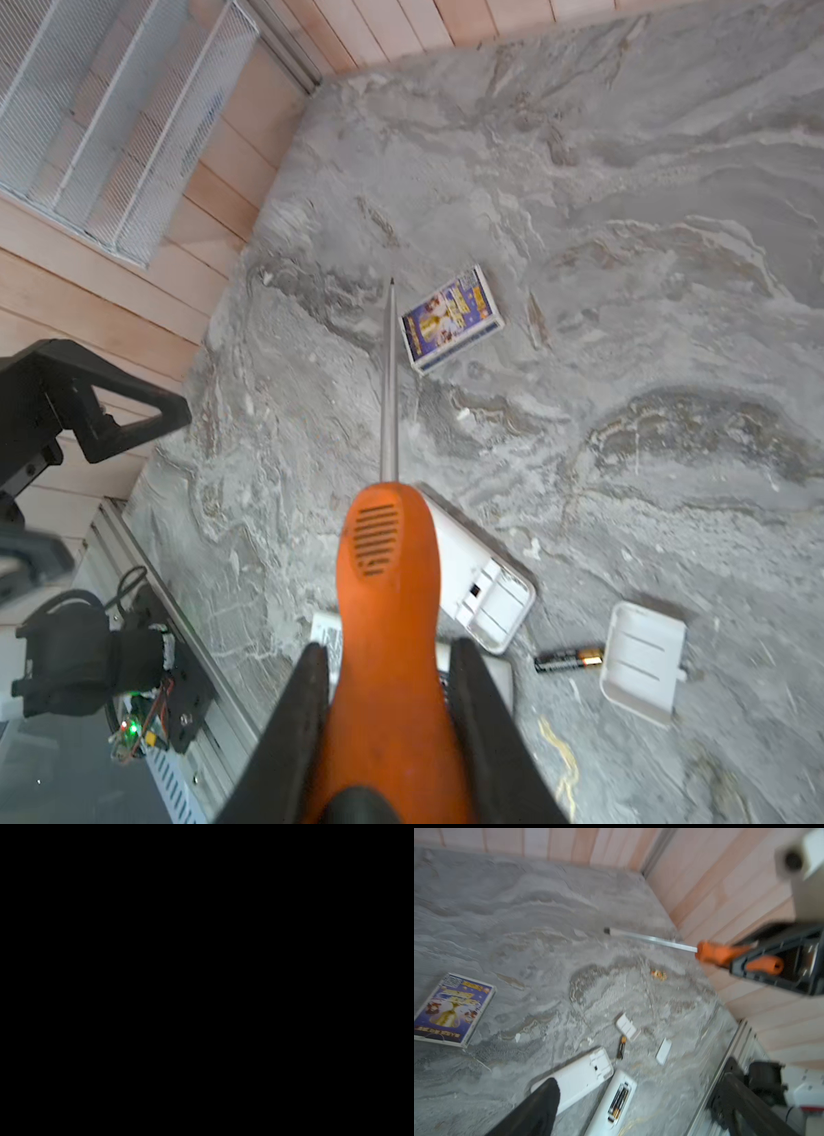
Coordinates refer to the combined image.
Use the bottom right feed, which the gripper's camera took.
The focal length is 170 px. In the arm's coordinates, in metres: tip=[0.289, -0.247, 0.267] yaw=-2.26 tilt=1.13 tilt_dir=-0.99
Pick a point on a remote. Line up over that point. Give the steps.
Remote: at (623, 1077)
Going straight down, the gripper lands at: (553, 1102)
Error right in the picture: about 0.112 m
Error up in the picture: about 0.038 m
Picture right, in the arm's axes = (cos(yaw), sin(yaw)) = (cos(-2.26), sin(-2.26)) = (-0.636, -0.772)
Picture up, in the arm's axes = (-sin(yaw), cos(yaw)) = (0.772, -0.636)
Move = error right * picture right + error up * picture up = 0.112 * (-0.636, -0.772) + 0.038 * (0.772, -0.636) = (-0.042, -0.111) m
Goal = tip + move = (0.289, -0.247) + (-0.042, -0.111) = (0.247, -0.358) m
Distance to move = sqrt((-0.042)^2 + (-0.111)^2) = 0.119 m
Lined up before the move (within 0.02 m)? 0.119 >= 0.02, so no
